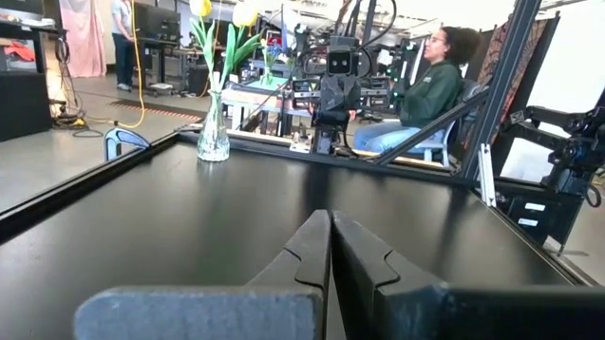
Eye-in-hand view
Input: Tell me how far into the scene point <574, 25> sits, measured from the camera. No need to be exact.
Output: 2.29 m
Input: Tell me how far into the scene point <356, 255> sits, measured from the camera. No need to be exact.
Output: 0.07 m
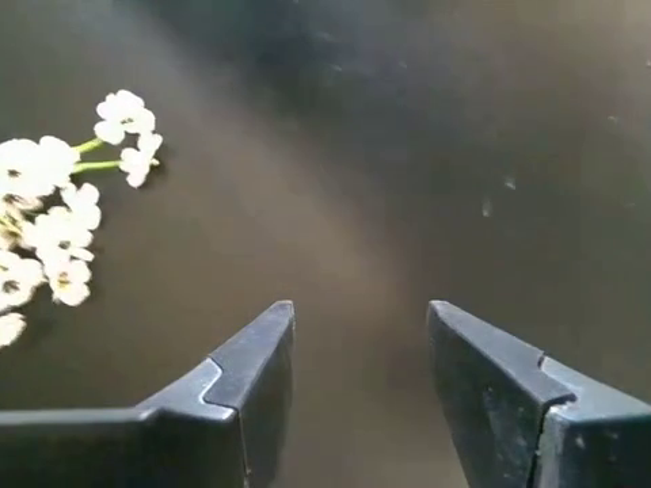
Input: Tell me how far into the scene point <441, 106> sits, measured from the camera. No need to be exact.
Output: 0.26 m
Input: Tell me how far into the scene point <549, 384> sits, measured from the camera. No need to be exact.
Output: 0.07 m
